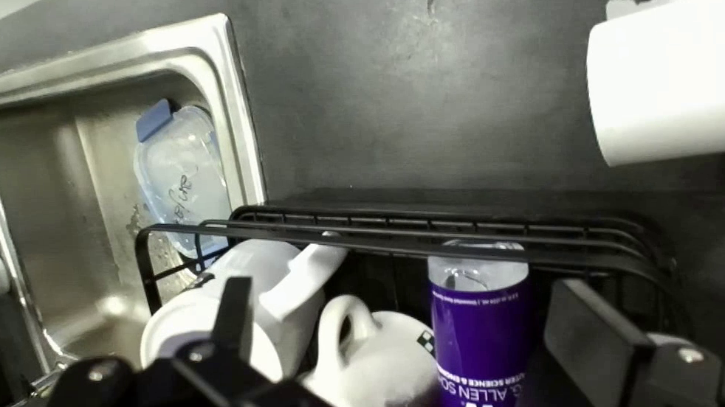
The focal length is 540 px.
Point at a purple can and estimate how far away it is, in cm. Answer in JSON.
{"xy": [480, 321], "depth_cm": 26.4}
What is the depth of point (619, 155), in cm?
23.9
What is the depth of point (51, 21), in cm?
55.3
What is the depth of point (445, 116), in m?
0.34
